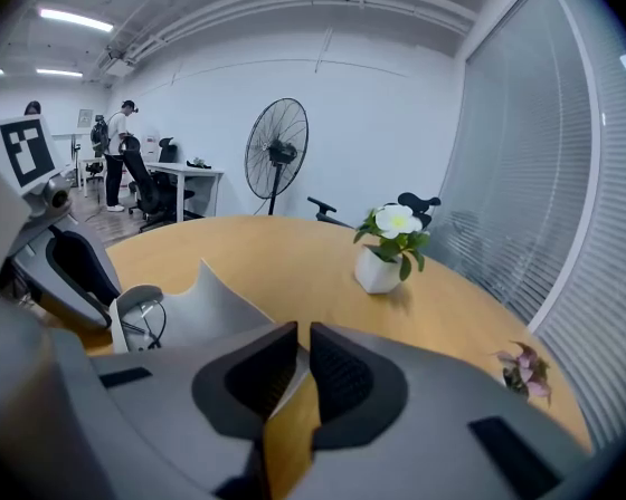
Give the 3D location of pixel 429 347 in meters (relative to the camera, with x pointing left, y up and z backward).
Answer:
(-0.162, -0.138, -0.191)

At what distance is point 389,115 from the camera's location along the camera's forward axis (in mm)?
1161

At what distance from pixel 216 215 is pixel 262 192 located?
3.517ft

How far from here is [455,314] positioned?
279 mm

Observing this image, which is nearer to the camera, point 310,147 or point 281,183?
point 281,183

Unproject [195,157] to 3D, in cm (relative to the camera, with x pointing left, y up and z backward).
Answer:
(151.6, 117.1, -170.0)

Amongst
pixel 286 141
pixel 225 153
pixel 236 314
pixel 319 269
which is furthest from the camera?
pixel 225 153

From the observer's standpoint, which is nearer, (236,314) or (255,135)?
(236,314)

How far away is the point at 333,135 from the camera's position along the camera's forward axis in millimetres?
1352

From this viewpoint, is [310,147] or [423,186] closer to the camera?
[423,186]

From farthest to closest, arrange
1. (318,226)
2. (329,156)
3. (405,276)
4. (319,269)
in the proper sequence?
(329,156), (318,226), (319,269), (405,276)

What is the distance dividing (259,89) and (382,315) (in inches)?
88.78

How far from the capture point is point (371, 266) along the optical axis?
0.862ft

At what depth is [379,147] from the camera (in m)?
1.28

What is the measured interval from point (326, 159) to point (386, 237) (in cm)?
147.3

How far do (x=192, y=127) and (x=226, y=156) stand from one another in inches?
31.40

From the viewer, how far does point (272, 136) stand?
3.627 ft

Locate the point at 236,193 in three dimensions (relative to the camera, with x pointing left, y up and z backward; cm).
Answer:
(90.8, 66.4, -181.4)

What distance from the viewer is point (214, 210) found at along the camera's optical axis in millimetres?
1948

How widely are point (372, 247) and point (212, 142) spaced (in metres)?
2.33

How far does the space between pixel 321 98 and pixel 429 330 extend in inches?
74.27

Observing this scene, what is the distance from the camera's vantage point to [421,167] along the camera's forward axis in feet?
3.96

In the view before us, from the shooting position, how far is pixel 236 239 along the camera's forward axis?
334mm
